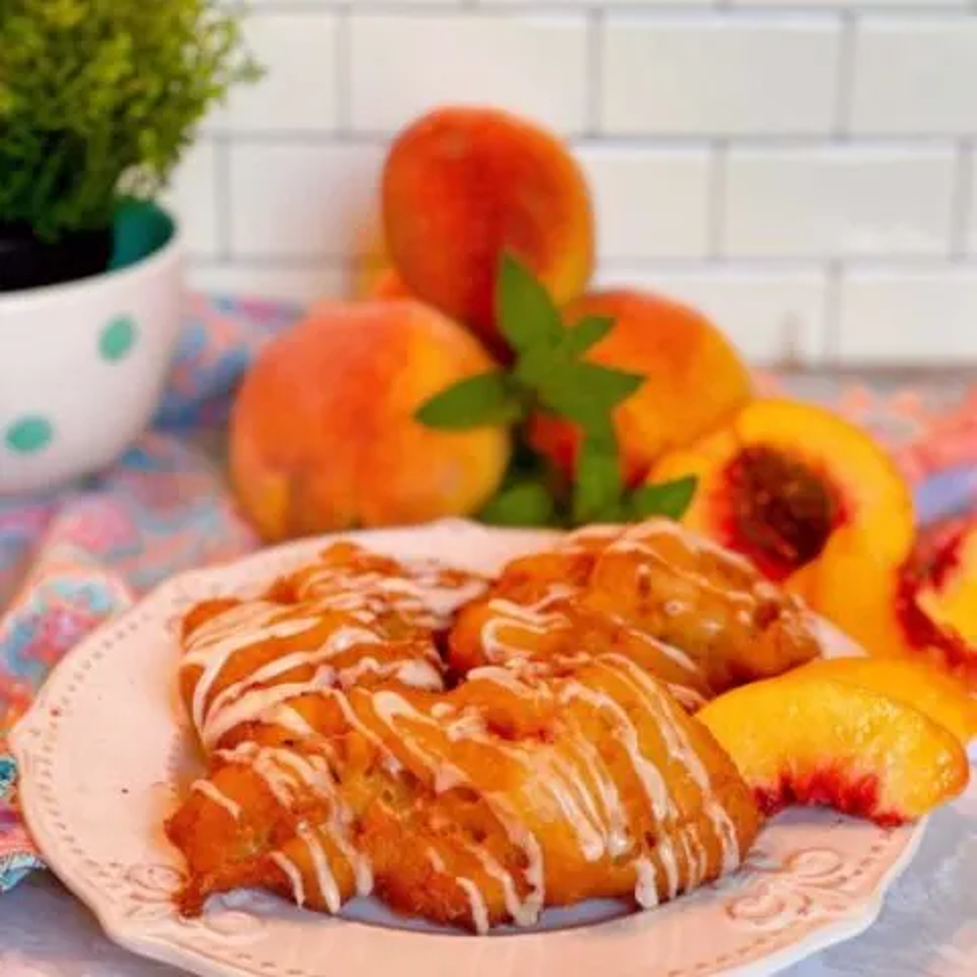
- the mint sprig at 562,397 - width: 5.8 centimetres.
- the whole peach at 359,424 grip opening: 7.4 centimetres.
